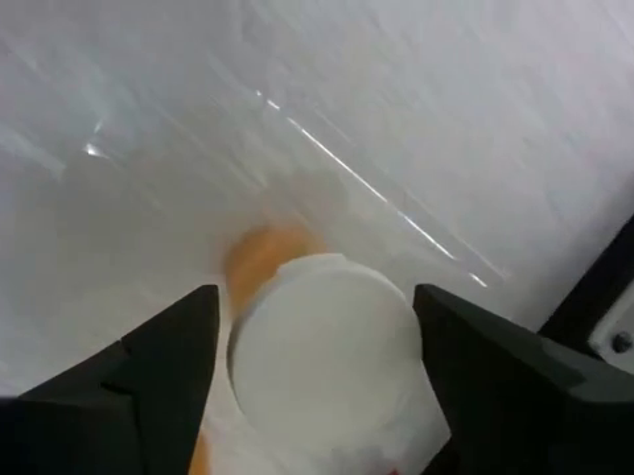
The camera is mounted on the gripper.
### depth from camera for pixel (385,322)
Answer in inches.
The camera is 3.2 inches from pixel (385,322).

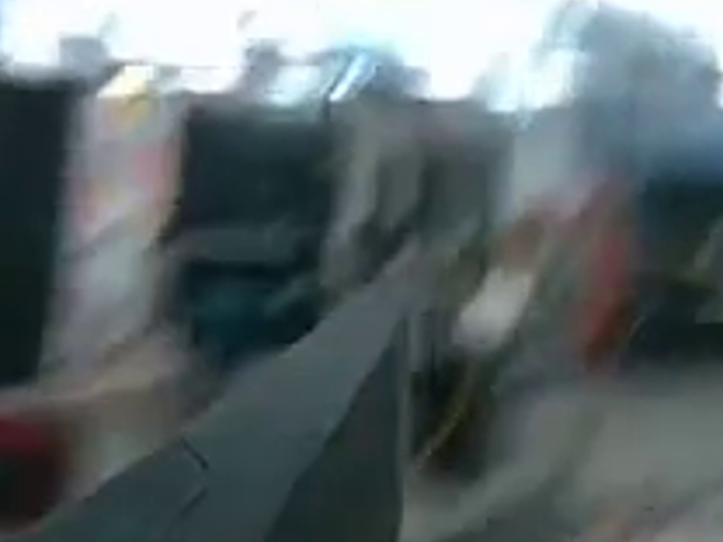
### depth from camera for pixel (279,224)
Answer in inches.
The camera is 147.8 inches from pixel (279,224).

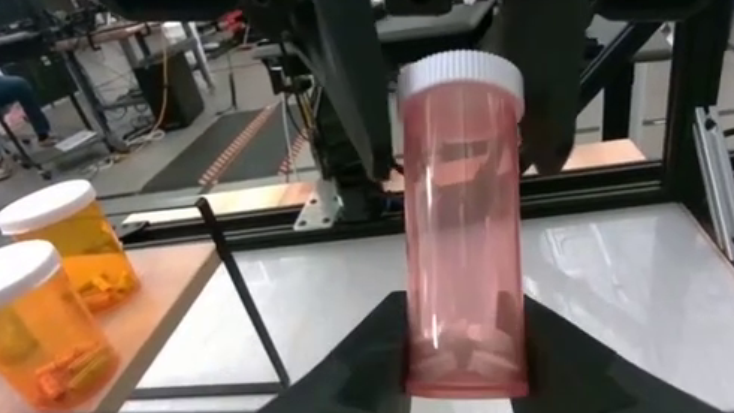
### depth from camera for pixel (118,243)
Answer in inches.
The camera is 11.7 inches from pixel (118,243).

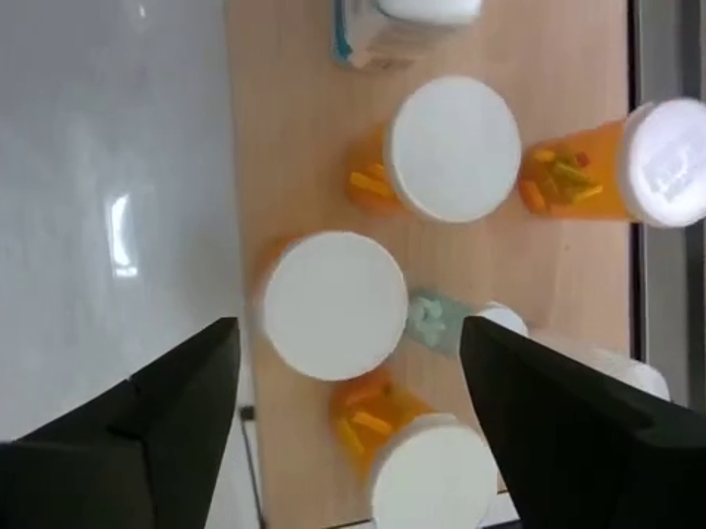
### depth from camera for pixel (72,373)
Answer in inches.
The camera is 12.1 inches from pixel (72,373).

